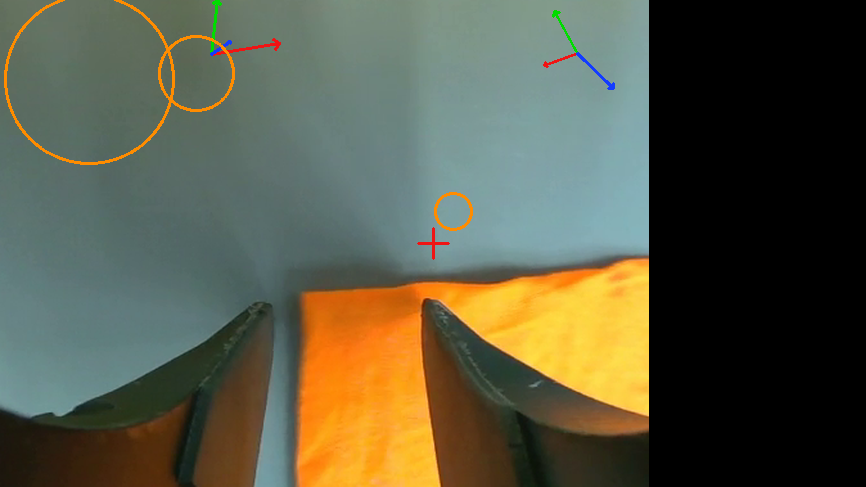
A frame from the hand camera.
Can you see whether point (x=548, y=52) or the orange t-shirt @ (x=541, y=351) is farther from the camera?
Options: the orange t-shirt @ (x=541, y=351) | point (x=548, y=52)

the orange t-shirt @ (x=541, y=351)

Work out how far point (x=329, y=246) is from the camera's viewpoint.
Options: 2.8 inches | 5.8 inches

5.8 inches

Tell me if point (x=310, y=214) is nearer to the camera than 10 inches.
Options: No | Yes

Yes

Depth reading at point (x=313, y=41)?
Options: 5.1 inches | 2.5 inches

5.1 inches

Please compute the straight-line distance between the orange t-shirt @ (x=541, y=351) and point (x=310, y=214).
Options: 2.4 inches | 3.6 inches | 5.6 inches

3.6 inches

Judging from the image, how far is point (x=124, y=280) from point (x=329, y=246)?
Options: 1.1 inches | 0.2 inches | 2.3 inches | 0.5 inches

2.3 inches

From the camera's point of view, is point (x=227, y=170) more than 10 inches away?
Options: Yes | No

No

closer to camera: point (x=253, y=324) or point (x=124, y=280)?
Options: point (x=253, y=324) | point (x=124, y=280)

point (x=253, y=324)

